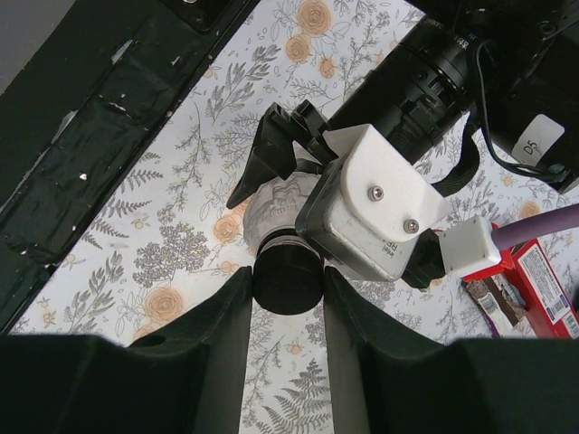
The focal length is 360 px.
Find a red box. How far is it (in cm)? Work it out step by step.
Pixel: (552, 316)
Edges: (526, 303), (560, 285)
Size in the image = sqrt((560 - 526)**2 + (303 - 285)**2) = 38 px
Actual size ~ 5.1 cm
Depth = focal length * actual size / size in the image = 360 * 5.1 / 38 = 48.3 cm
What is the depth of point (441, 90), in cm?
18.2
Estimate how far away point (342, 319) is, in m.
0.085
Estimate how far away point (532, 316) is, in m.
0.509
